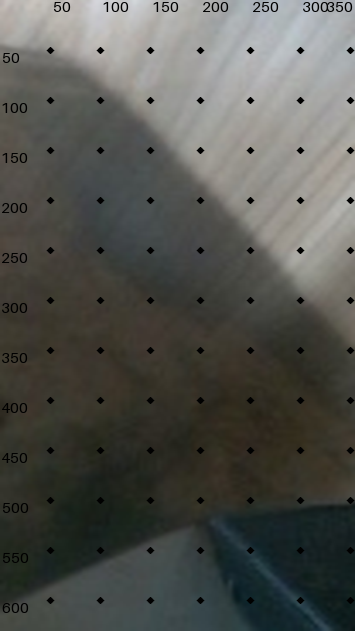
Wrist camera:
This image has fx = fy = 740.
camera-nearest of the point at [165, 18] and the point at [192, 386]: the point at [192, 386]
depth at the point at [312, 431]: 13.8 cm
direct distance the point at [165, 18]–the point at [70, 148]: 3.9 cm
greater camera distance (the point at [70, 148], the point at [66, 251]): the point at [70, 148]
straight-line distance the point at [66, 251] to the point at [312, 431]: 5.6 cm
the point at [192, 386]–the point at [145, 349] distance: 1.1 cm
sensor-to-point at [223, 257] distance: 16.3 cm
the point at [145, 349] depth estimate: 13.1 cm
